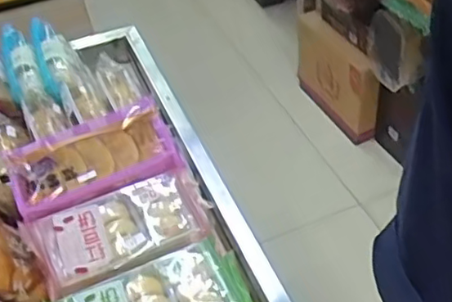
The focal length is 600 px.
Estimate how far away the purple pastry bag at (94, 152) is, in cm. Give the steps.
Edge pixels: (11, 190), (168, 130)
Physical size ≈ 19.3 cm
Size in pixels = sqrt((168 - 11)^2 + (190 - 130)^2) = 168 px
Distance = focal length * physical size / size in pixels = 600 * 19.3 / 168 = 68.9 cm
